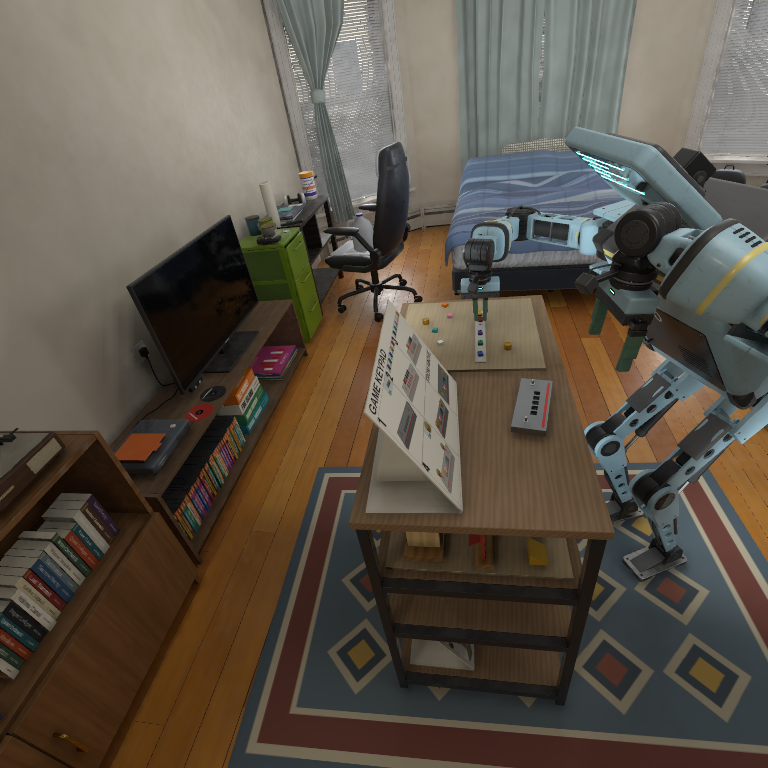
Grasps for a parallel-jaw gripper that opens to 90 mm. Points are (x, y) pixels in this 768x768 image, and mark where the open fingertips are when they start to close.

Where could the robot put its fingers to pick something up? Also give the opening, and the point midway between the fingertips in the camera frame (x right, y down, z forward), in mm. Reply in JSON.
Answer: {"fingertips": [[513, 405], [552, 410]], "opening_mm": 90, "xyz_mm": [358, 58, 1076]}

